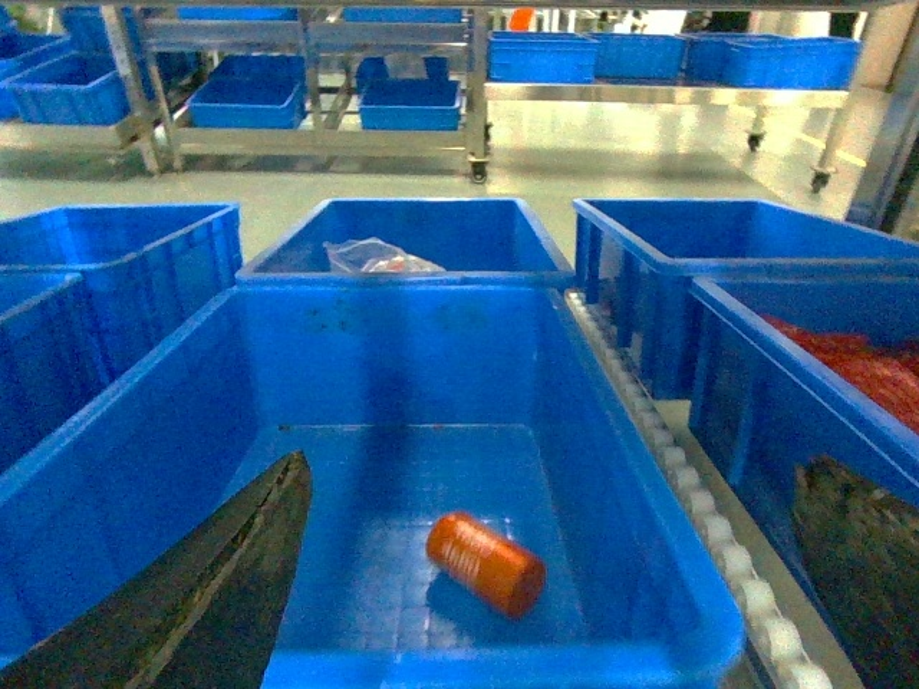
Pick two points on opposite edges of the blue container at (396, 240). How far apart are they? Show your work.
Actual span ≈ 34.0 cm
Edge pixels: (281, 239), (554, 243)
Apparent span = √((554 - 281)² + (243 - 239)²) = 273 px
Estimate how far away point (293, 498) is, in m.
0.091
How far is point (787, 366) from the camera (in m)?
0.413
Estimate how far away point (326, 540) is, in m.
0.487
